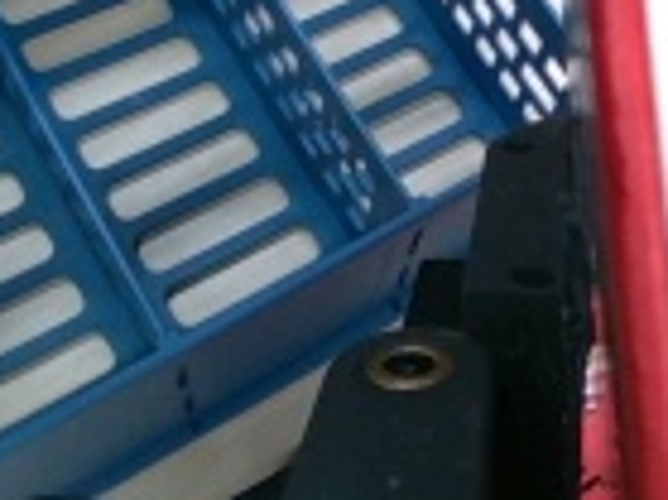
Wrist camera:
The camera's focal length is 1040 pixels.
**Question:** How far off is pixel (50, 348) from whoever took this picture? Give it in millimeters. Tell me briefly.
**Answer:** The range from the camera to pixel (50, 348) is 397 mm.

**Question:** Find the real distance, not the image one, between pixel (141, 382) and pixel (233, 69). Give it in millimeters. Tell me briefly.
**Answer:** The actual distance between pixel (141, 382) and pixel (233, 69) is close to 168 mm.

**Question:** From where this photo was taken, how far away is pixel (160, 117)? Give it in millimeters. Tell me briefly.
**Answer:** Seen from the camera, pixel (160, 117) lies at a depth of 430 mm.

**Question:** Report the point-to-point distance between pixel (160, 117) and pixel (12, 228). Give it in millimeters. Tell me briefly.
**Answer:** The 3D distance between pixel (160, 117) and pixel (12, 228) comes to 67 mm.

**Question:** So is pixel (31, 247) further from the camera than 200 mm, would you say? True or false?
**Answer:** true

**Question:** Tell me the distance from the viewpoint to pixel (122, 247). Give it in millimeters. Tell me briefly.
**Answer:** The estimated depth of pixel (122, 247) from the camera is 409 mm.

**Question:** How much distance lies between pixel (50, 348) and pixel (31, 247), point to point? Give it in millimeters. Tell me briefly.
**Answer:** The actual distance between pixel (50, 348) and pixel (31, 247) is close to 39 mm.

**Question:** Tell me how far into the scene pixel (12, 228) sits, measured from the camera. Give it in millimeters. Tell me briefly.
**Answer:** The range from the camera to pixel (12, 228) is 410 mm.

